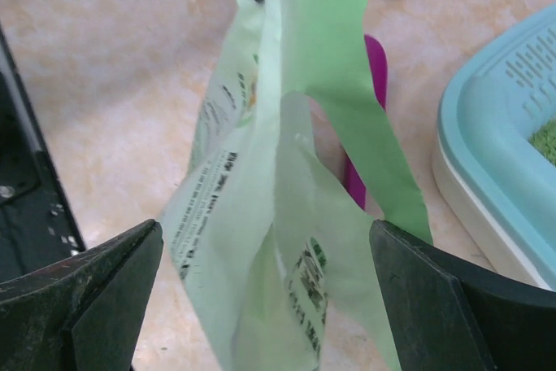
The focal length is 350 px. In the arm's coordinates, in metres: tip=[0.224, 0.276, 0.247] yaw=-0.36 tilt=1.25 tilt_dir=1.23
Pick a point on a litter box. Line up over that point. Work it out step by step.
Litter box: at (544, 230)
Where the gripper would land: (278, 280)
Error right in the image: about 0.202 m
Error up in the image: about 0.025 m
Image right, in the arm's axes = (cos(yaw), sin(yaw)) = (cos(-0.36), sin(-0.36)) = (0.936, -0.352)
Image up, in the arm's axes = (-sin(yaw), cos(yaw)) = (0.352, 0.936)
Move = error right * image right + error up * image up = 0.202 * (0.936, -0.352) + 0.025 * (0.352, 0.936) = (0.198, -0.048) m
Target = tip + move = (0.224, 0.276) + (0.198, -0.048) = (0.422, 0.228) m
Distance to move = sqrt(0.198^2 + (-0.048)^2) = 0.204 m
Already lined up (within 0.02 m)? 0.204 >= 0.02, so no
